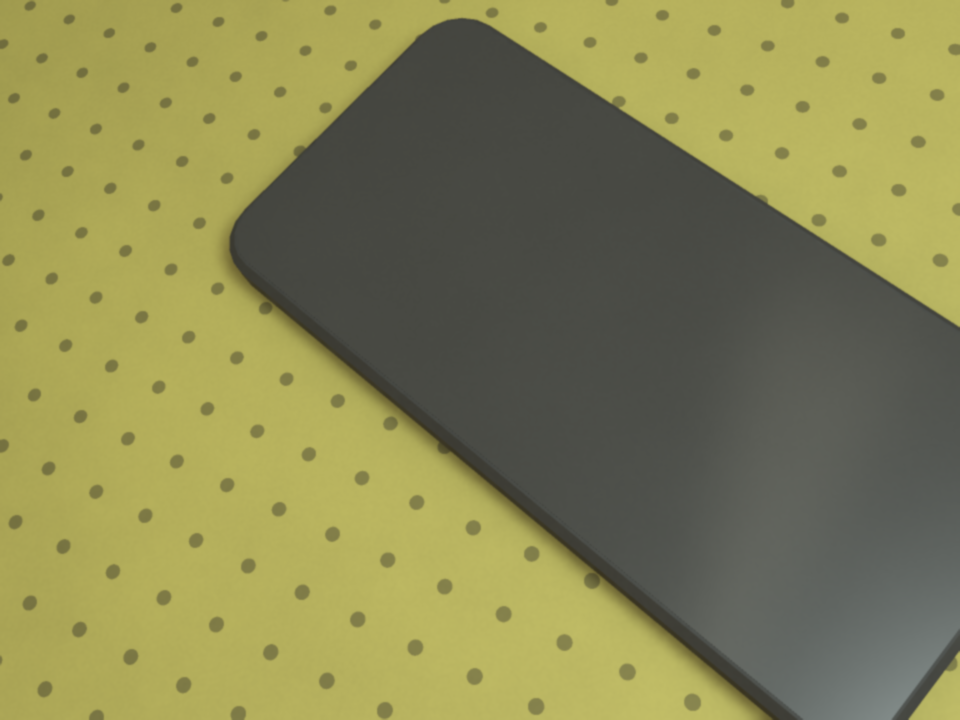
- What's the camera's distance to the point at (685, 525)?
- approximately 18.2 cm
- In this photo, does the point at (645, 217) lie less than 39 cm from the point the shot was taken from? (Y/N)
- Y
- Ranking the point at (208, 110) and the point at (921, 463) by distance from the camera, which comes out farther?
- the point at (208, 110)
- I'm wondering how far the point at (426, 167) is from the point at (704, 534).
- approximately 8.5 cm
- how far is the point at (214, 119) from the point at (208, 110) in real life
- approximately 0.3 cm
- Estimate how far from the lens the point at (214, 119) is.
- approximately 23.6 cm
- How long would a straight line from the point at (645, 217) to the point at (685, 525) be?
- approximately 5.6 cm
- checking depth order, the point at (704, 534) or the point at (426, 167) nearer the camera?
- the point at (704, 534)
